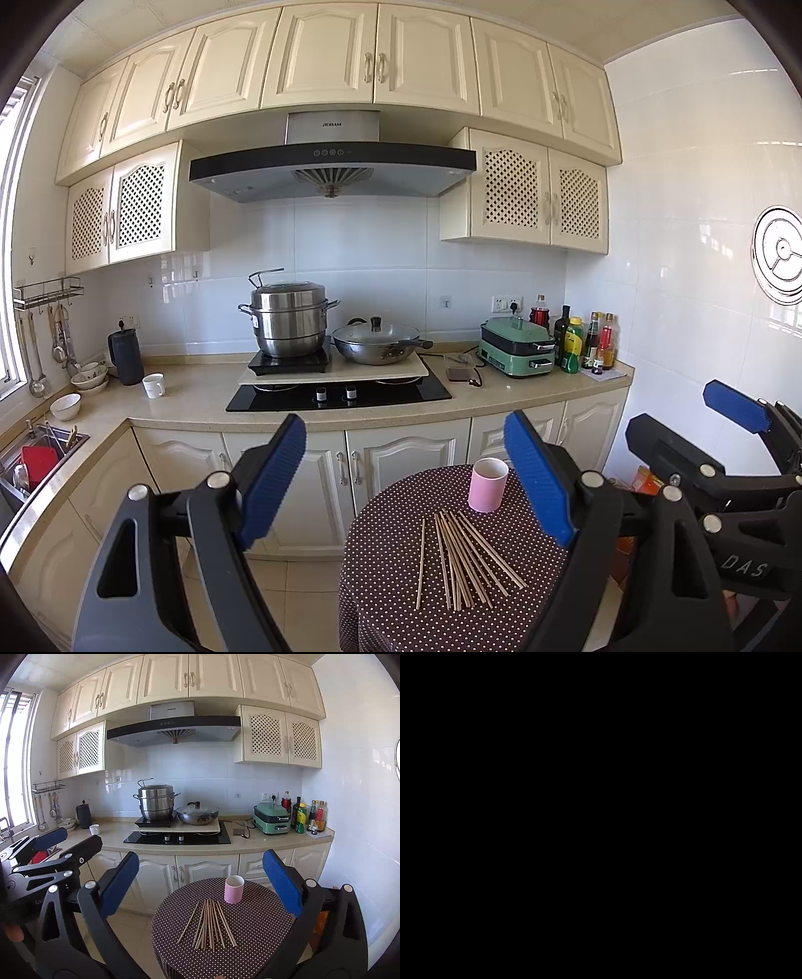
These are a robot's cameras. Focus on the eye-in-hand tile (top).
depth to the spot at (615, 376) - 110.3 cm
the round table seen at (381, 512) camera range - 62.1 cm
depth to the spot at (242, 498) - 7.3 cm
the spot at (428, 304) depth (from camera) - 143.0 cm
